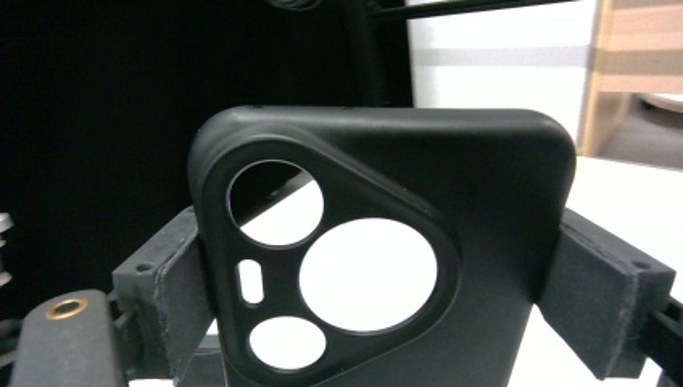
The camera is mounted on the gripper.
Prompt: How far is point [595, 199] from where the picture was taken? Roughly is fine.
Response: approximately 35 cm

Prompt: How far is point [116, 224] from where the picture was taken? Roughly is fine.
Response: approximately 109 cm

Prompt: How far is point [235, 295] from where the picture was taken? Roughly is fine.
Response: approximately 8 cm

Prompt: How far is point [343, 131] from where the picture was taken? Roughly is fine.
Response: approximately 7 cm

